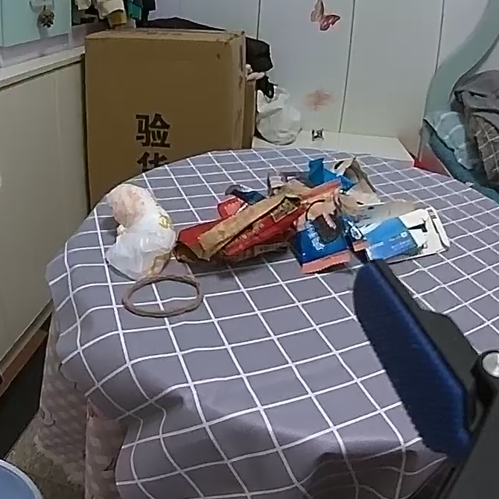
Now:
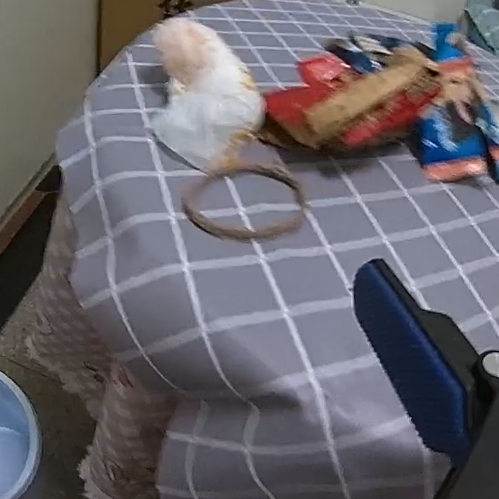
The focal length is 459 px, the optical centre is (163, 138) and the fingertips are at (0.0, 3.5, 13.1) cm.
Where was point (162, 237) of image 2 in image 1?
[108, 317]
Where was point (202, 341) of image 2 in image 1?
[128, 370]
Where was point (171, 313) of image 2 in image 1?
[112, 358]
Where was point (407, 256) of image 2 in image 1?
[273, 321]
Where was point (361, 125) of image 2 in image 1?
[238, 242]
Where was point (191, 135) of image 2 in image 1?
[129, 259]
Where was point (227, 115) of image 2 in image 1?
[151, 245]
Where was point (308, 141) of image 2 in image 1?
[205, 257]
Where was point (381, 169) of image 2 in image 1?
[266, 269]
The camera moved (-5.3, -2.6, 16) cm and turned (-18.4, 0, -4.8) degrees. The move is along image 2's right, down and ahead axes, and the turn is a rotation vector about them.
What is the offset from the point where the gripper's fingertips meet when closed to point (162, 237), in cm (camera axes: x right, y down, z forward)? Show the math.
In image 1: (108, 317)
Lens distortion: too large to triangulate
Depth ≈ 22.9 cm
Right of the camera ≈ -0.1 cm
Down from the camera ≈ 5.1 cm
From the fingertips = (right, down, depth) − fingertips = (-0.1, 5.1, 22.9) − (0.0, 3.5, 13.1) = (-0.1, 1.6, 9.8) cm
Would the fingertips close on that exact spot? no
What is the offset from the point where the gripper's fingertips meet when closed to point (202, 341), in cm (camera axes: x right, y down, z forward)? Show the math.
In image 1: (128, 370)
Lens distortion: too large to triangulate
Depth ≈ 18.8 cm
Right of the camera ≈ 1.7 cm
Down from the camera ≈ 9.0 cm
From the fingertips = (right, down, depth) − fingertips = (1.7, 9.0, 18.8) − (0.0, 3.5, 13.1) = (1.7, 5.5, 5.7) cm
Would the fingertips close on that exact spot? no
